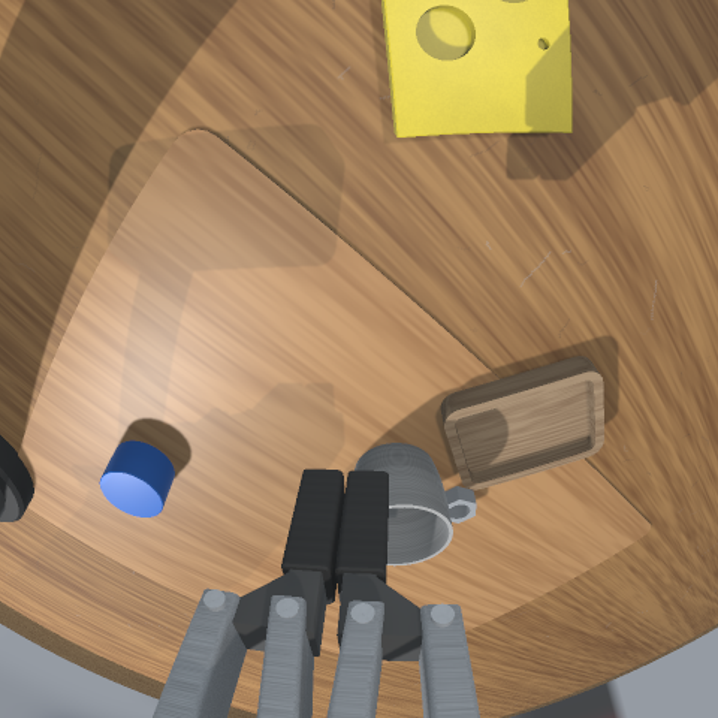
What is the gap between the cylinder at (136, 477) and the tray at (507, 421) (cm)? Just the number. 14.8
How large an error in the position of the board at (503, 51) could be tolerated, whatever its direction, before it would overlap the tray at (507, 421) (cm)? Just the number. 10.4
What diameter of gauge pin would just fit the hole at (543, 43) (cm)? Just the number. 0.4
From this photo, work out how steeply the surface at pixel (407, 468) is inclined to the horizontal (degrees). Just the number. 85
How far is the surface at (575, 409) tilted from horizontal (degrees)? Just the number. 0
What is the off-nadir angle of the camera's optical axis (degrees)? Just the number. 33
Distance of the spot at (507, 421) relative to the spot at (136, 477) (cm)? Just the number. 18.7
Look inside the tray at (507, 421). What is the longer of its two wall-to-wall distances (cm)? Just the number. 6.7
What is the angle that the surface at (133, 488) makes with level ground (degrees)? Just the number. 0
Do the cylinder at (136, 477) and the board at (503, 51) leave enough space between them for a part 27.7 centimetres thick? nope
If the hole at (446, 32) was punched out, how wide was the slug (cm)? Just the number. 1.9
